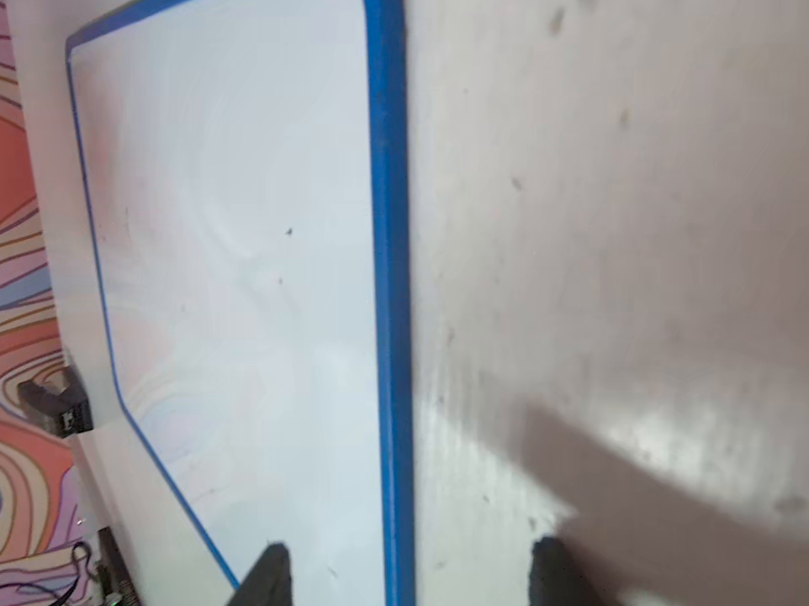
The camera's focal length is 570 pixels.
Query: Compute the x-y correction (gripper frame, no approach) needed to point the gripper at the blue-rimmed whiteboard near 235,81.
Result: The gripper should go 0.05 m left and 0.06 m up.
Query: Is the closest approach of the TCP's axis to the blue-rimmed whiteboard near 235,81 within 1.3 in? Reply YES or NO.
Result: NO
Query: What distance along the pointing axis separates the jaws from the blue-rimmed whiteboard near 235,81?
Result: The blue-rimmed whiteboard near 235,81 is 0.09 m ahead.
